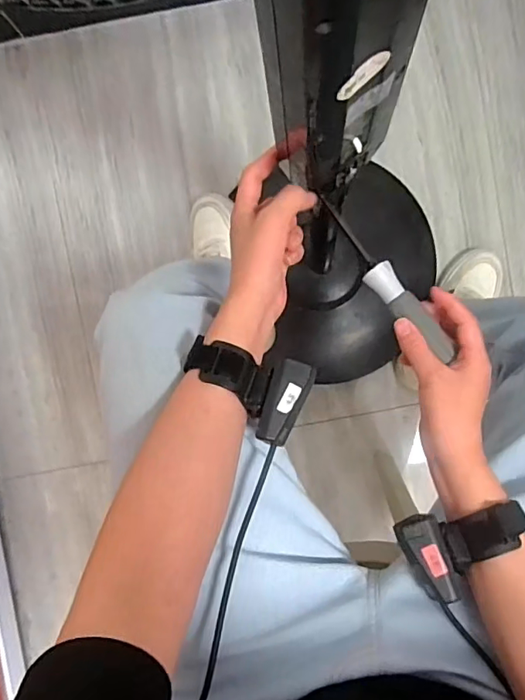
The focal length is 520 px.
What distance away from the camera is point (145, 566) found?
0.32m

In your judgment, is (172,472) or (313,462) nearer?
(172,472)

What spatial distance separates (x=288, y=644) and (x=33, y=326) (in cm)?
80.6

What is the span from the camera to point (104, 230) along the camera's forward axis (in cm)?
102.6

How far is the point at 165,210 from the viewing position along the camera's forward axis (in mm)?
1016

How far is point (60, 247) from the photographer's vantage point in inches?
40.29

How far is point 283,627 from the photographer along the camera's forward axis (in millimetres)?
403

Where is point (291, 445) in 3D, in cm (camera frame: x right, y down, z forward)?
(5.7, 18.7, 98.4)

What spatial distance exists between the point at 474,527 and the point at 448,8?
1083 mm

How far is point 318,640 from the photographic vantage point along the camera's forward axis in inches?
15.53

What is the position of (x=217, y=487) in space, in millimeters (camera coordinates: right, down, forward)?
(-32, 101, 372)

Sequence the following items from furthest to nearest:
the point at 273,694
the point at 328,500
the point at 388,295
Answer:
the point at 328,500
the point at 388,295
the point at 273,694

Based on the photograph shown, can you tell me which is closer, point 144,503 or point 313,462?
point 144,503

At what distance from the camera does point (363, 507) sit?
931mm

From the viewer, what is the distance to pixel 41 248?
102.4cm

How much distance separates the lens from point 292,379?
0.41m

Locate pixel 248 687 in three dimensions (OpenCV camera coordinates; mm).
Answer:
(-11, 259, 375)

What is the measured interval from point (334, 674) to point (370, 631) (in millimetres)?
45

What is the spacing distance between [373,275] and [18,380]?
2.538ft

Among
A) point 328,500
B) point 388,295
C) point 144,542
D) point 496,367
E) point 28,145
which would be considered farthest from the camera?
point 28,145

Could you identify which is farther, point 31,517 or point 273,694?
point 31,517

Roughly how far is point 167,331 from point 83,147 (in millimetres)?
742

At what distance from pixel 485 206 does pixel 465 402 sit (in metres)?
0.71
